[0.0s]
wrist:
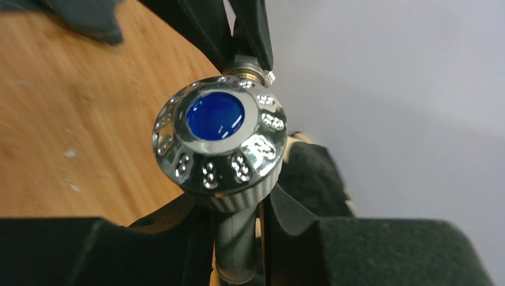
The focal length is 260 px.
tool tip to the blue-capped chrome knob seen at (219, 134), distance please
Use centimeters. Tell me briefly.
About 7.9 centimetres from the blue-capped chrome knob seen at (219, 134).
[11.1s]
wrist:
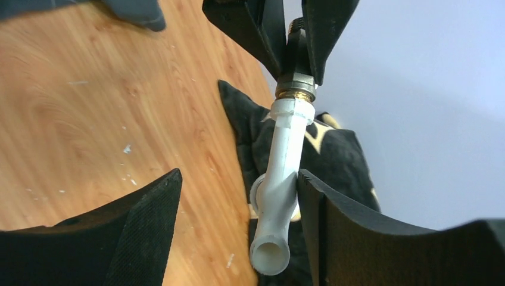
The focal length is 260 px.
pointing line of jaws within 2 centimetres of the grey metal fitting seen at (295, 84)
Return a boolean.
False
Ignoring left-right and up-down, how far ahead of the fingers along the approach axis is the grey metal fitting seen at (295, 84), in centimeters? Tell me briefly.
4.4 centimetres more.
